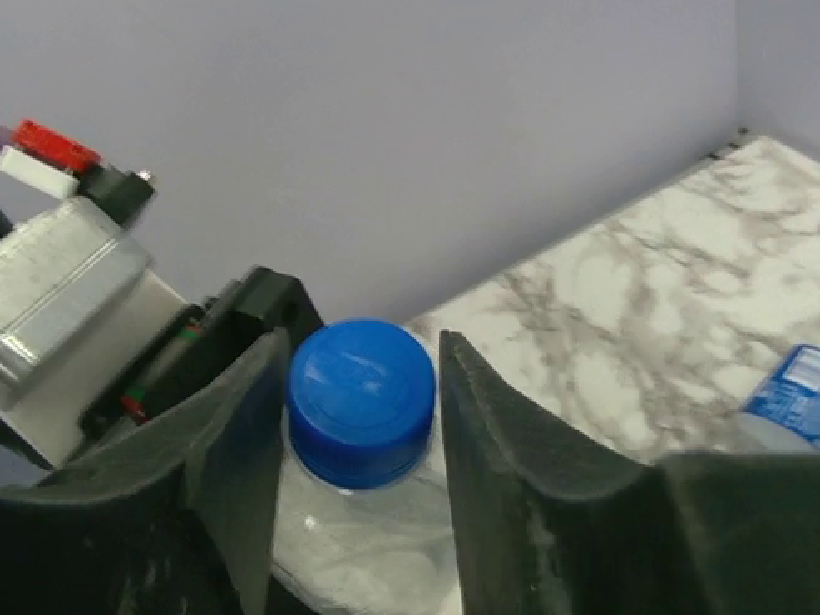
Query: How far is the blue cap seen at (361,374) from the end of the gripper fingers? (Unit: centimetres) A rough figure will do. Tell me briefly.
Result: Approximately 2cm.
